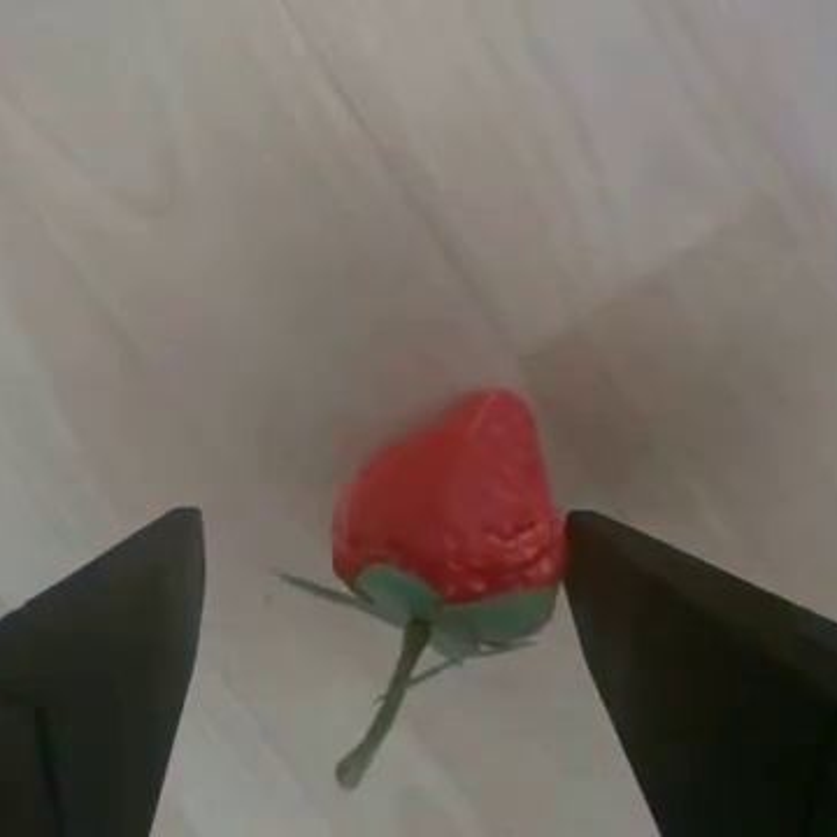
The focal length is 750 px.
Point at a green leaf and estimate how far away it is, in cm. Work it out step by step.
Location: (501, 619)
Edges: (439, 633), (551, 609)
Apparent size = √((551 - 439)² + (633 - 609)²) = 115 px
Actual size ≈ 1.5 cm
Distance from the camera = focal length × actual size / apparent size = 750 × 1.5 / 115 = 9.8 cm
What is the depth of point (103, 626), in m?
0.067
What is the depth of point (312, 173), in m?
0.106
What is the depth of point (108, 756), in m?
0.067
